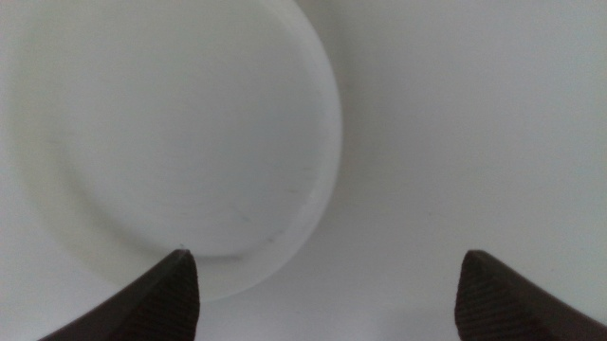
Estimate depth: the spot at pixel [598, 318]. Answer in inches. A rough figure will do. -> Roughly 8 in.
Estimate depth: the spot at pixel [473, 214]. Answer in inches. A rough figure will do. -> Roughly 8 in.
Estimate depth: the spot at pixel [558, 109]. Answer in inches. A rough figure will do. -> Roughly 8 in.
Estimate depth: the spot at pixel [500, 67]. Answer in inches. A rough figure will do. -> Roughly 8 in.
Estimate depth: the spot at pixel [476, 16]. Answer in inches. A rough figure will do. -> Roughly 8 in.
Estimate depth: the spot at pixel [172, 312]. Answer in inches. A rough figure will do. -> Roughly 4 in.
